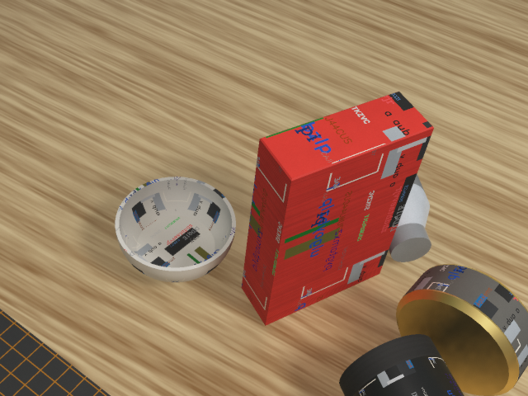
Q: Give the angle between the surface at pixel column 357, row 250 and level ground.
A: 90°
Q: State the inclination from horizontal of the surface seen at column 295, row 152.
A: 0°
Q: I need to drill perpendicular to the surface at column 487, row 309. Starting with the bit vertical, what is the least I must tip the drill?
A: 7°
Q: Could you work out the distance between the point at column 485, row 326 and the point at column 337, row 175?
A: 125 mm
